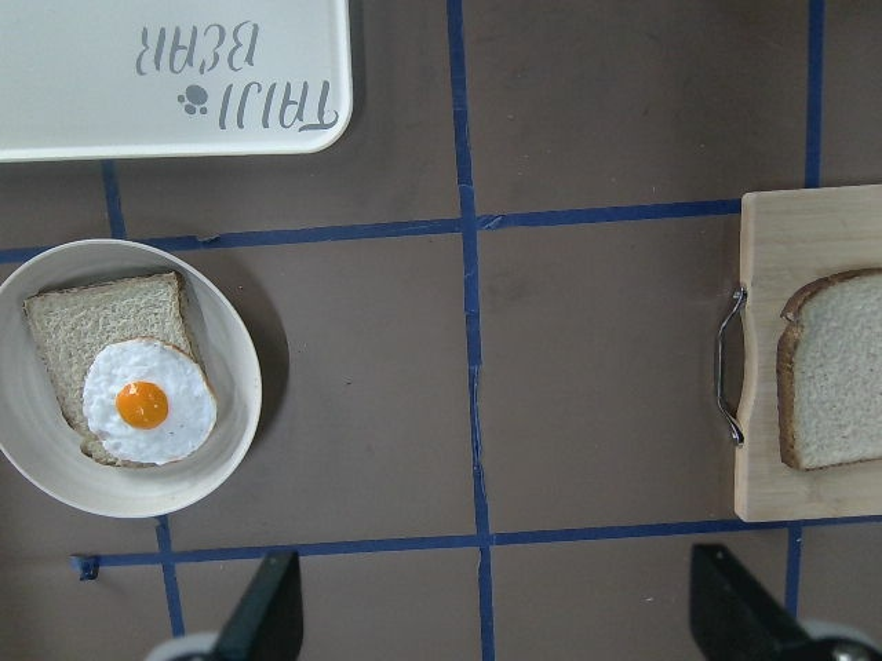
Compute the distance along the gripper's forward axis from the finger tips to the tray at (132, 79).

About 11.3 in.

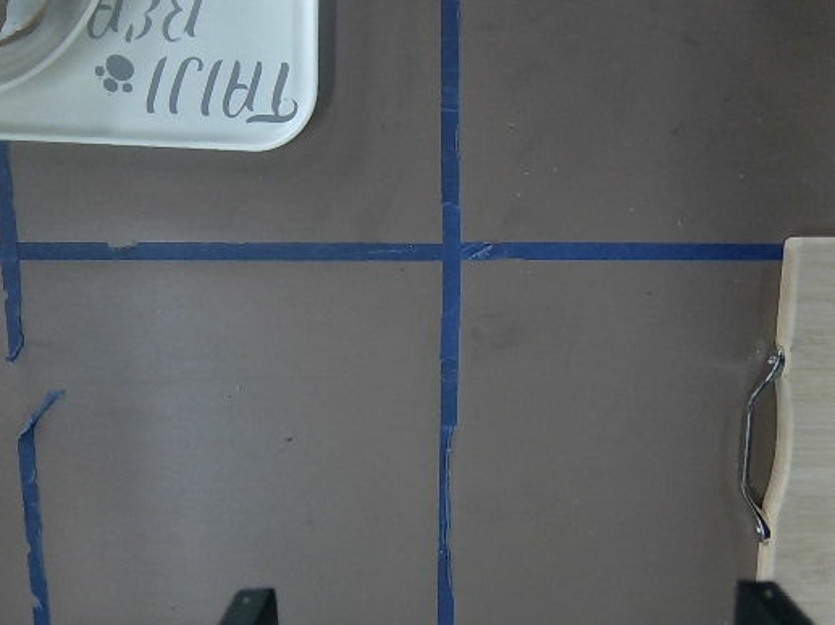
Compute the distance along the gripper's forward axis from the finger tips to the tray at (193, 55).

About 10.1 in.

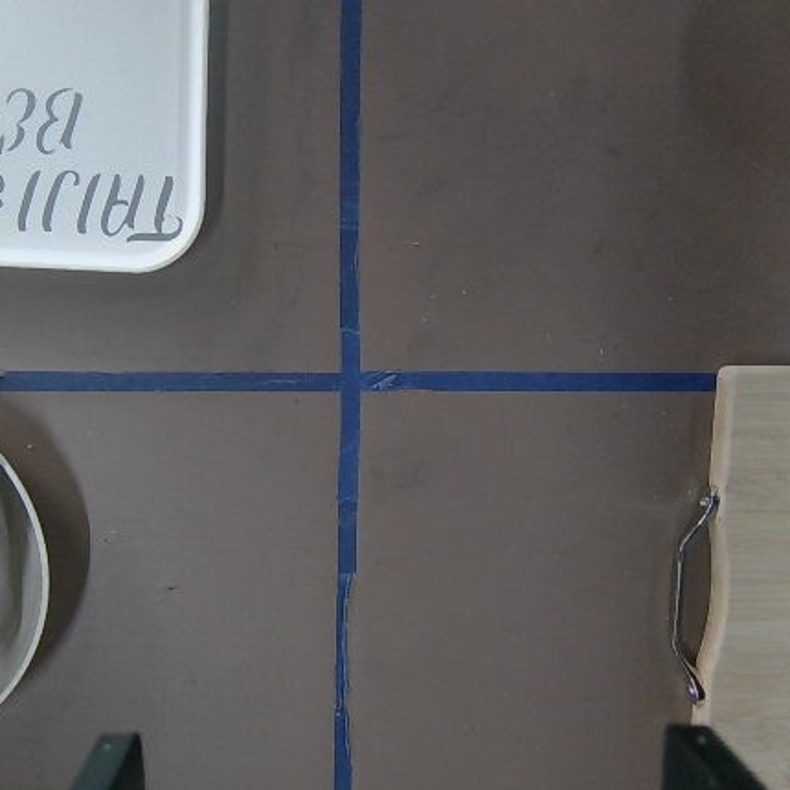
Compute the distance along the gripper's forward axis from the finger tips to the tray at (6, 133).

About 10.7 in.

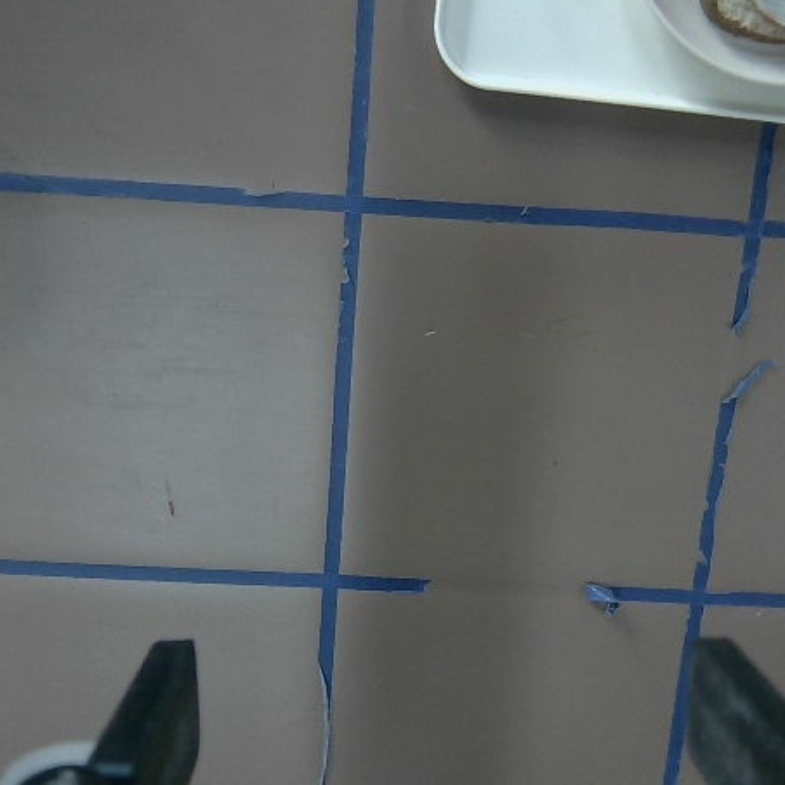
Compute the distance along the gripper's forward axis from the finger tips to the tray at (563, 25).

About 12.6 in.

